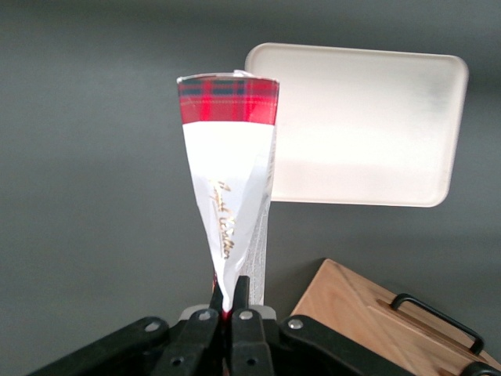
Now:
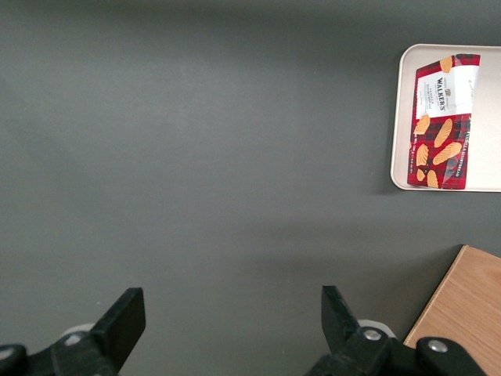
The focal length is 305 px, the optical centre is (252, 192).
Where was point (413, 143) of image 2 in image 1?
hidden
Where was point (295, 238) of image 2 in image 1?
[146, 248]
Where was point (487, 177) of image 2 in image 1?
[348, 188]
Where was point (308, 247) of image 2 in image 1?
[160, 258]
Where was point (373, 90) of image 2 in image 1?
hidden
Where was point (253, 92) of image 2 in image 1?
[89, 92]
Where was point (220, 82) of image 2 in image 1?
[53, 81]
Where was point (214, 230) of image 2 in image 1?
[60, 238]
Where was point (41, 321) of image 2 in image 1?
out of view
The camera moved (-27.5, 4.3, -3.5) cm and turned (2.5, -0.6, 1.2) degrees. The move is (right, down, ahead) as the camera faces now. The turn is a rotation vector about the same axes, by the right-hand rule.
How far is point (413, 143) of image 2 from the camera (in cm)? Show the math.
In image 1: hidden, so can't triangulate
Estimated depth ≈ 56.7 cm
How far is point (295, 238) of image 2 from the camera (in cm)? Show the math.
In image 1: (146, 248)
Lens distortion: small
With the camera's turn undone = (146, 248) rotated by (-2.5, 0.6, -1.2) degrees = (150, 264)
Parallax in x = 150 - 295 = -145 px
Pixels from centre = 150 - 252 = -102 px
Depth = (focal length × move right - pixels from centre × move ahead) / parallax = (305 × (-27.5) - (-102) × (-3.5)) / (-145) = (-8387.5 - 357) / (-145) = -8744.5 / (-145) = 60.3 cm
